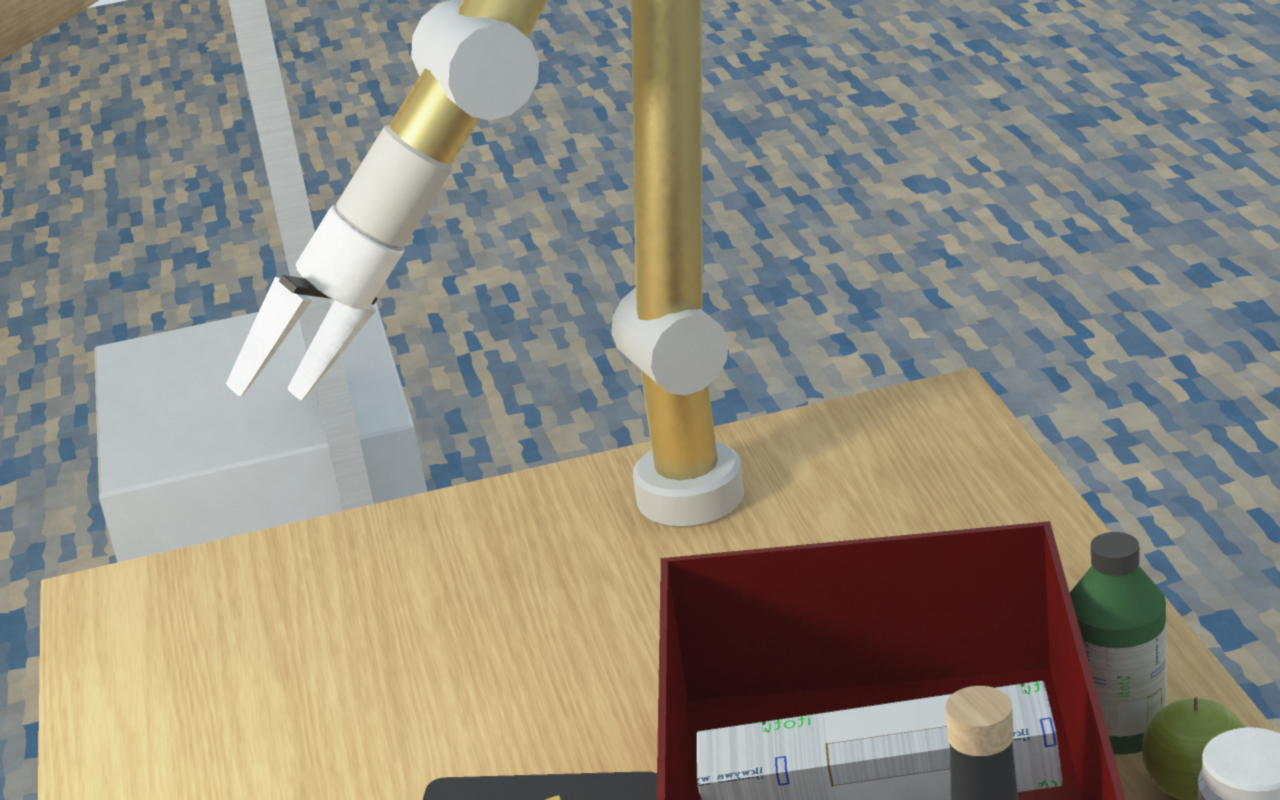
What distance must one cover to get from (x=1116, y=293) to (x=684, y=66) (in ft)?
6.633

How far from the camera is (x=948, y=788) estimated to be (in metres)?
1.263

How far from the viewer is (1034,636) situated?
149.0 centimetres

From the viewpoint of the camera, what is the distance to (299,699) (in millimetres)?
1586

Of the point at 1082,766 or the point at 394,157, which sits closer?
the point at 1082,766

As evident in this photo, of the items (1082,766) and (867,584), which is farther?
(867,584)

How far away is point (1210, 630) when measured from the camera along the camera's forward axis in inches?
104.86

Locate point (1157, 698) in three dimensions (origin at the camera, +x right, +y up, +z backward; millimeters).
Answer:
(333, -192, -1407)

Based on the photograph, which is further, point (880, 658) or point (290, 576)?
point (290, 576)

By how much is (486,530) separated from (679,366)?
0.224m

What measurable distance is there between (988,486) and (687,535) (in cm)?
24.0

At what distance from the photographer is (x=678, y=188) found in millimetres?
1607

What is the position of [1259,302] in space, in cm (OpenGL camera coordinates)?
(95.4, 15.0, -337.2)

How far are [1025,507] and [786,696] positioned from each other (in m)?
0.290

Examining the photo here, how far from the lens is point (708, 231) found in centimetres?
385.0

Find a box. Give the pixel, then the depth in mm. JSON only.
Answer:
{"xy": [866, 752], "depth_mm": 1260}

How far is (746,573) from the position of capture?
1469mm

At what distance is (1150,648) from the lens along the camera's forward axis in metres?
1.384
